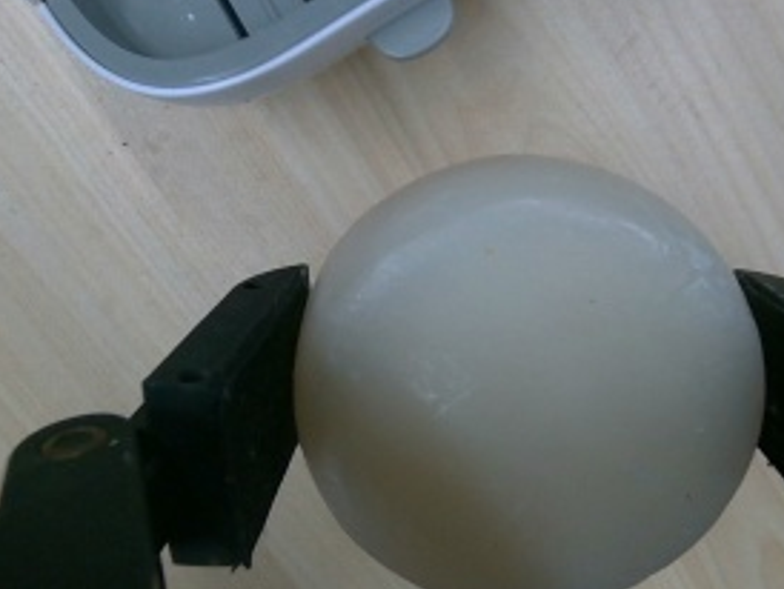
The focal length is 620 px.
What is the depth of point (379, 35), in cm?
14.3
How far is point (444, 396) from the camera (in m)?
0.076
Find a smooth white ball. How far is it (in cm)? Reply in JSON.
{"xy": [527, 370], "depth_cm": 7.5}
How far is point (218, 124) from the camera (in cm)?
18.1
